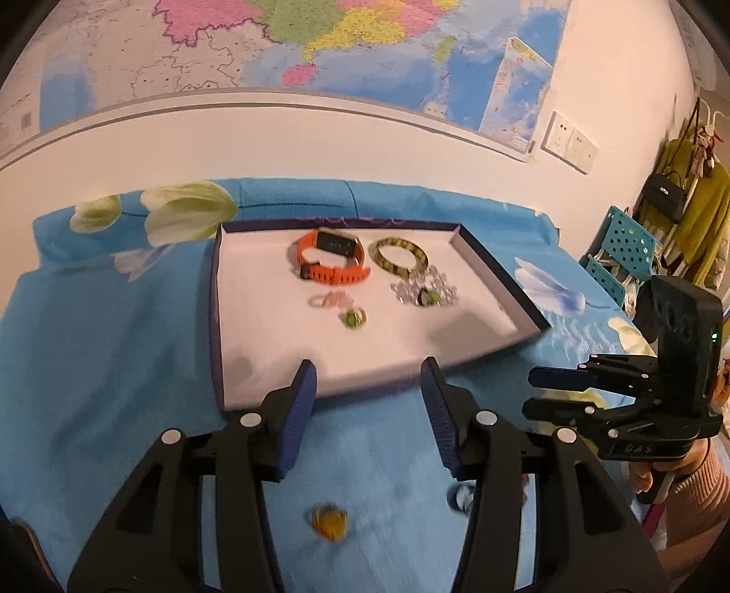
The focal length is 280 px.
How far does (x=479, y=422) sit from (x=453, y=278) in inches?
9.93

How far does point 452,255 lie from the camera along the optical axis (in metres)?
0.349

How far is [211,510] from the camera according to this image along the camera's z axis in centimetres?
10.2

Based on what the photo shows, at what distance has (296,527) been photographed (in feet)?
0.360

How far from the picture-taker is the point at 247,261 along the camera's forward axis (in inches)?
9.73

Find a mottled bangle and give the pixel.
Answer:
(398, 256)

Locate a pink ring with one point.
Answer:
(329, 299)

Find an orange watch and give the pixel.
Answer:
(332,261)

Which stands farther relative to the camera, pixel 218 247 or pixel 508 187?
pixel 508 187

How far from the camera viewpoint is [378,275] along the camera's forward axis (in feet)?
0.919

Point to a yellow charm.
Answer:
(329, 524)

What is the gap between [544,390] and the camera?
0.219 m

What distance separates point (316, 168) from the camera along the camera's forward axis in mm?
325

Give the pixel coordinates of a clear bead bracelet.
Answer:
(445, 284)

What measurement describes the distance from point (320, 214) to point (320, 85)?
16.2 centimetres

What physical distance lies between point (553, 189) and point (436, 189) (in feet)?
1.125

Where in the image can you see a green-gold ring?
[353, 318]

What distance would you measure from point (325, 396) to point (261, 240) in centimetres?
17.9

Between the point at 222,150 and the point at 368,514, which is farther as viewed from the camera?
the point at 222,150

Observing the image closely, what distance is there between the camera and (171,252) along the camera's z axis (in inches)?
9.05

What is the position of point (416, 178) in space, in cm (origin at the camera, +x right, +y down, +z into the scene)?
(7.2, -17.0, 38.7)

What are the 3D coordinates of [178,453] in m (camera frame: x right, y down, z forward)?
(-0.053, 0.045, 0.055)

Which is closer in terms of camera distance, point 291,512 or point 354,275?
point 291,512
